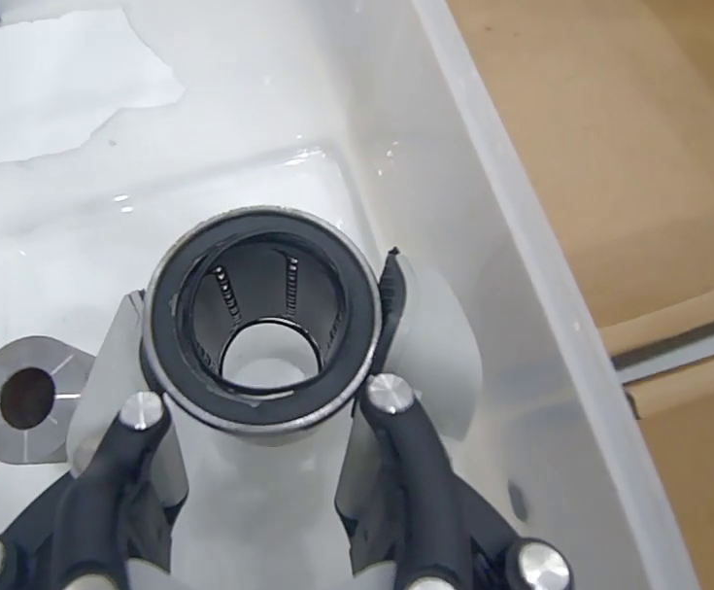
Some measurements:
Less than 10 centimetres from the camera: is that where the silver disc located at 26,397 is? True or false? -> False.
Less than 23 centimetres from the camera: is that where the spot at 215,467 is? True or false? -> True.
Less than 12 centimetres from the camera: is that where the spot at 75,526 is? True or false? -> True.
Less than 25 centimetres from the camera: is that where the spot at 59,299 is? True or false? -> True.
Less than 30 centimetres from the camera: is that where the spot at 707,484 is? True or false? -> True.
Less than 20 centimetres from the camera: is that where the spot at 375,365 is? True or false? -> True.
